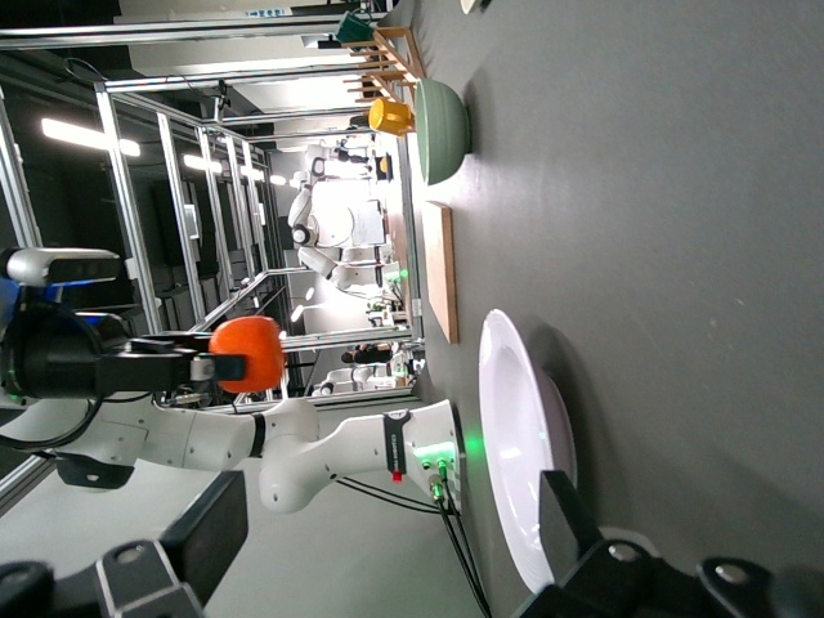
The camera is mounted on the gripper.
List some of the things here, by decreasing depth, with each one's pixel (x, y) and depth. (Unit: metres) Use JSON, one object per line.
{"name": "dark green cup", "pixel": [350, 28], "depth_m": 1.137}
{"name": "wooden dish rack", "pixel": [388, 72], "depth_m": 1.115}
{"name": "yellow mug", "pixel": [385, 115], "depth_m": 1.036}
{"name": "wooden board", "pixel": [437, 219], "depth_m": 0.903}
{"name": "green bowl", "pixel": [442, 120], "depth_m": 0.582}
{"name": "white plate", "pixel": [525, 425], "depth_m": 0.450}

